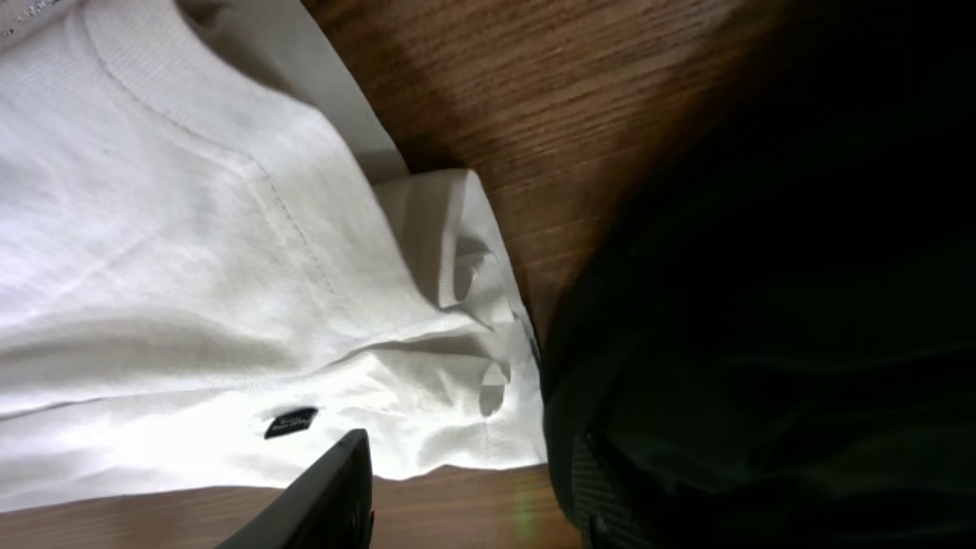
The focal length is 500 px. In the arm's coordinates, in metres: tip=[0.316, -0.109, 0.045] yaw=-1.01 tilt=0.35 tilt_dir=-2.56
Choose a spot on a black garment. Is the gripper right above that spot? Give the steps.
Black garment: at (760, 357)
Going straight down, the gripper lands at: (483, 294)
Gap right in the picture: about 0.062 m
Gap up in the picture: about 0.000 m
Picture right, in the arm's axes = (cos(yaw), sin(yaw)) = (cos(-1.01), sin(-1.01)) = (0.532, -0.847)
Picture up, in the arm's axes = (-sin(yaw), cos(yaw)) = (0.847, 0.532)
Move = gap right * picture right + gap up * picture up = 0.062 * (0.532, -0.847) + 0.000 * (0.847, 0.532) = (0.033, -0.053) m
New position = tip + move = (0.316, -0.109) + (0.033, -0.053) = (0.349, -0.162) m
Distance to move = sqrt(0.033^2 + (-0.053)^2) = 0.062 m
Lined up (within 0.02 m)? 0.062 >= 0.02, so no
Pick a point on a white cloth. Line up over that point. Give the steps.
White cloth: at (235, 288)
Going straight down, the gripper lands at: (483, 294)
Gap right in the picture: about -0.061 m
Gap up in the picture: about 0.003 m
Picture right, in the arm's axes = (cos(yaw), sin(yaw)) = (cos(-1.01), sin(-1.01)) = (0.532, -0.847)
Picture up, in the arm's axes = (-sin(yaw), cos(yaw)) = (0.847, 0.532)
Move = gap right * picture right + gap up * picture up = -0.061 * (0.532, -0.847) + 0.003 * (0.847, 0.532) = (-0.030, 0.053) m
New position = tip + move = (0.316, -0.109) + (-0.030, 0.053) = (0.286, -0.056) m
Distance to move = sqrt((-0.030)^2 + 0.053^2) = 0.061 m
Already lined up (within 0.02 m)? 0.061 >= 0.02, so no
